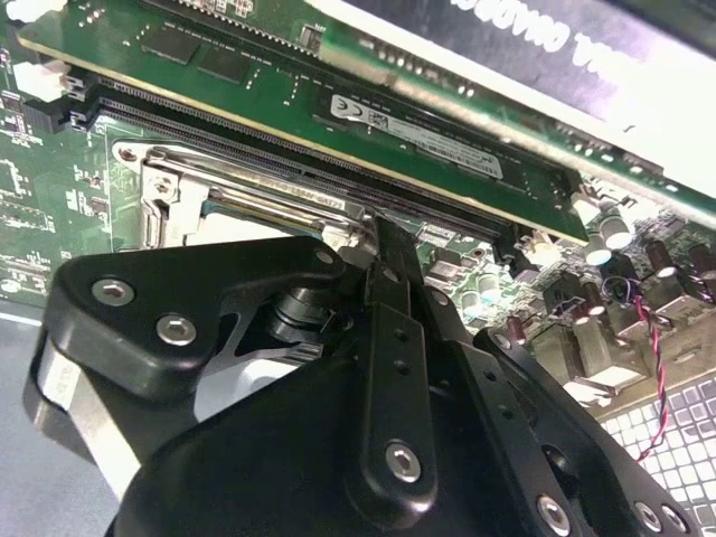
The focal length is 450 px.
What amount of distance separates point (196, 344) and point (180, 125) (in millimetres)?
82

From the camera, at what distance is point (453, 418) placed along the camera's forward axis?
84 mm

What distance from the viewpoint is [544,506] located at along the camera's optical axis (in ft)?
0.205

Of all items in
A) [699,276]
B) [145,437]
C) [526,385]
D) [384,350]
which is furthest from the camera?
[699,276]

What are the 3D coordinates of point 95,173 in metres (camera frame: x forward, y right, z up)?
(0.150, -0.089, 0.031)

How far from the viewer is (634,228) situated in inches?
6.14

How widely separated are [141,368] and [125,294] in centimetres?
1.4

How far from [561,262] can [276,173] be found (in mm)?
113

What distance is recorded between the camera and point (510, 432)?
7.6cm

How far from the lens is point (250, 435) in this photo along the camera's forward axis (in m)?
0.064

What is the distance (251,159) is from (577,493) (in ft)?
0.394

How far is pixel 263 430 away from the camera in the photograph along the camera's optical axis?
65mm

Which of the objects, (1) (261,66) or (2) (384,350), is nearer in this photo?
(2) (384,350)

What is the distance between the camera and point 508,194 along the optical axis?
4.48 inches

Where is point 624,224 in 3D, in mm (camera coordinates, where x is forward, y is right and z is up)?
(149, 91, 14)

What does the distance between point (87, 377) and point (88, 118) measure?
0.083m

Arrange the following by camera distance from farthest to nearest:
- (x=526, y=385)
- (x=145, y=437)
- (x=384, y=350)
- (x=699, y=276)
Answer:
(x=699, y=276) → (x=526, y=385) → (x=384, y=350) → (x=145, y=437)

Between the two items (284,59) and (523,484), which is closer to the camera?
(523,484)

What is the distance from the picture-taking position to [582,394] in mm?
193

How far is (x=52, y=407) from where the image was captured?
0.071m

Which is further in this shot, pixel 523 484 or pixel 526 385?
pixel 526 385

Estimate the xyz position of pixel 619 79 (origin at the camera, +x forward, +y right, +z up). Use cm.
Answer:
(4.4, 2.7, 1.9)

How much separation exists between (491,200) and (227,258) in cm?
6.4
